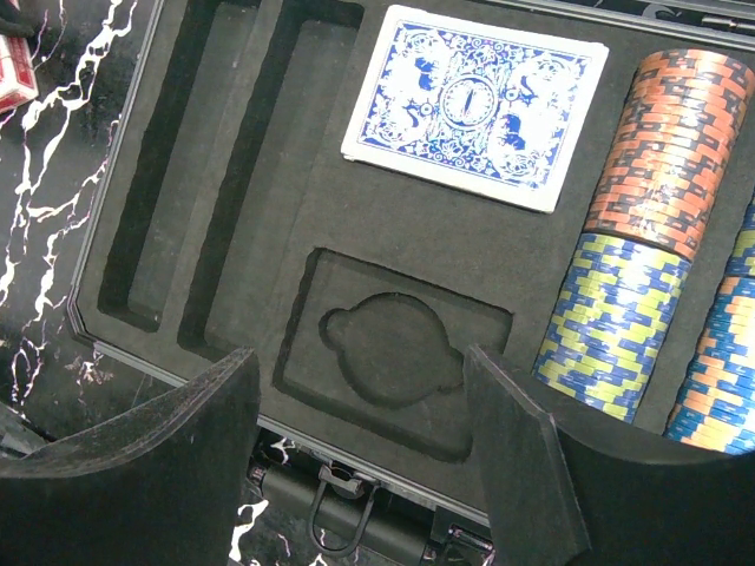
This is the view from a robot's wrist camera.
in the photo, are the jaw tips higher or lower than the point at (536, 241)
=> The jaw tips are lower in the photo.
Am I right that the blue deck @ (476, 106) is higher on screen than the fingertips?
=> Yes.
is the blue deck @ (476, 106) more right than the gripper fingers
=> Yes.
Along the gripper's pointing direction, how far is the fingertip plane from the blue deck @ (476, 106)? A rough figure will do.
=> I'd say 0.10 m.
